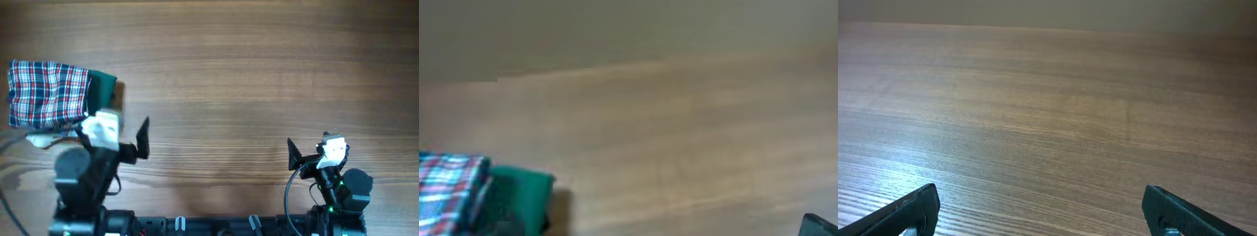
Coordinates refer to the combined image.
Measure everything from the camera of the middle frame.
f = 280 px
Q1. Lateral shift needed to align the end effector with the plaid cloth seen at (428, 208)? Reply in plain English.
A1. The left-right offset of the plaid cloth seen at (428, 208) with respect to the end effector is 20.7 centimetres left.

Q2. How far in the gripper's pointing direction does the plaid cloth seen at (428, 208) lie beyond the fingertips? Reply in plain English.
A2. The approach-axis offset between the TCP and the plaid cloth seen at (428, 208) is 11.7 centimetres.

